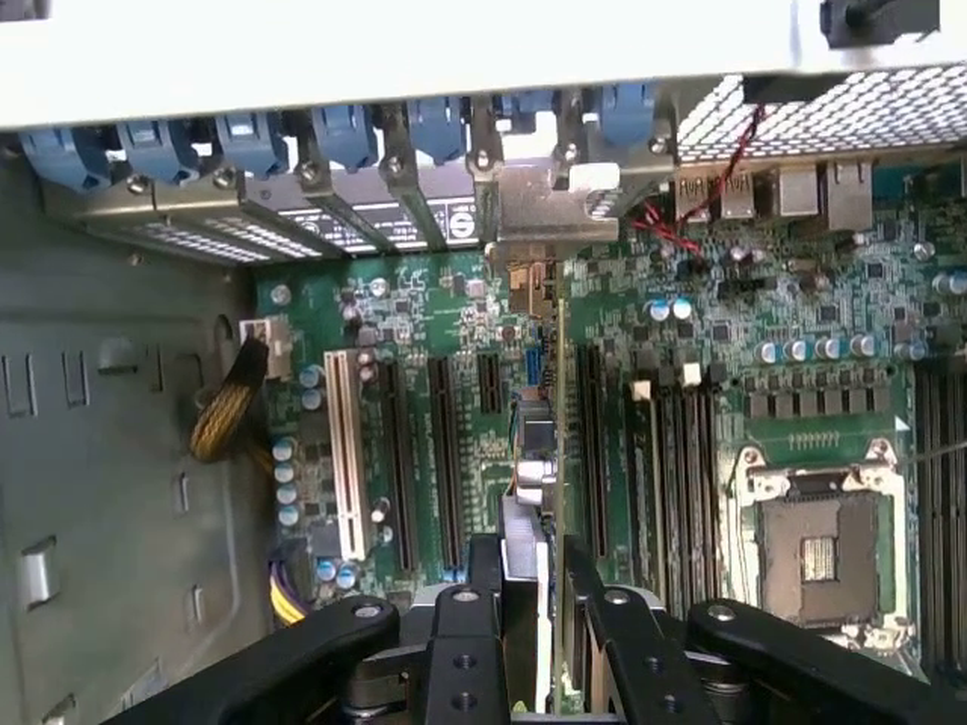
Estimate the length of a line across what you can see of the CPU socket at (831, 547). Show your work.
Physical size ≈ 8.0 cm
Edge pixels: (723, 553), (907, 544)
Apparent size = sqrt((907 - 723)^2 + (553 - 544)^2) = 184 px
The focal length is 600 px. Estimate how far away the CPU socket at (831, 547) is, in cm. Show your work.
Distance = focal length * physical size / apparent size = 600 * 8.0 / 184 = 26.1 cm
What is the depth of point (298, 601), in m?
0.221
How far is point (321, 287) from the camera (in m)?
0.250
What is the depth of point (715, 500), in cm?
24.8
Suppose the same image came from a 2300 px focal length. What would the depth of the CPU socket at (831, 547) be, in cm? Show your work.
Distance = focal length * physical size / apparent size = 2300 * 8.0 / 184 = 100.0 cm
